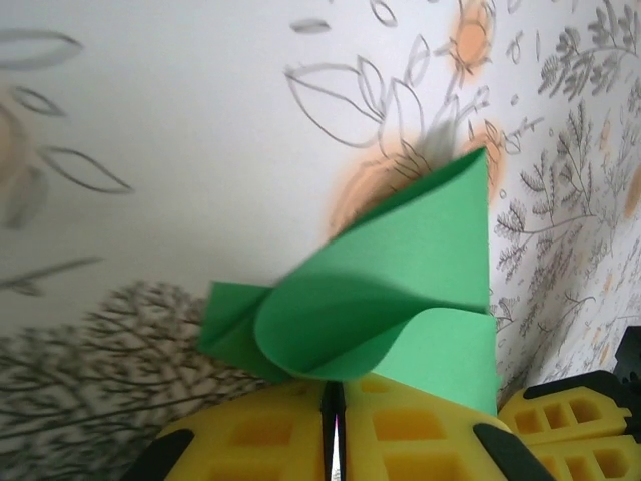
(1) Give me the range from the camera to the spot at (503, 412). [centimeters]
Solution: The camera is 18.1cm from the spot at (503, 412).
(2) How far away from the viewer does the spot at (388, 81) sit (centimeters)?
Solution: Somewhere near 8.2cm.
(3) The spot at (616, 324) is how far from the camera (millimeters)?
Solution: Maybe 349mm.
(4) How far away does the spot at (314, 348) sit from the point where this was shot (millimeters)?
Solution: Around 85mm.
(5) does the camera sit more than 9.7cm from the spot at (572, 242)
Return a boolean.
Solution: True
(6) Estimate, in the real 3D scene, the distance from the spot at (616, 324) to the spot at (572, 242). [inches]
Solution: Around 8.6in, point to point.
